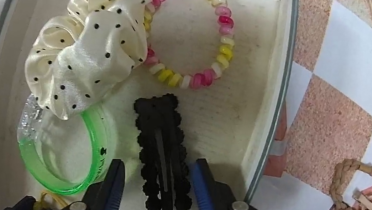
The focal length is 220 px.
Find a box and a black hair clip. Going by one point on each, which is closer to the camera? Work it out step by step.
Box: at (288, 67), depth ≈ 8.8 cm
Black hair clip: at (164, 152), depth ≈ 12.8 cm
Depths: 8.8 < 12.8
Closer: box
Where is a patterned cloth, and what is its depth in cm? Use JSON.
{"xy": [342, 81], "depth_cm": 10.7}
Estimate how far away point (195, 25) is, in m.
0.129
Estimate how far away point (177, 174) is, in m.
0.126
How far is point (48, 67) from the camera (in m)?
0.120
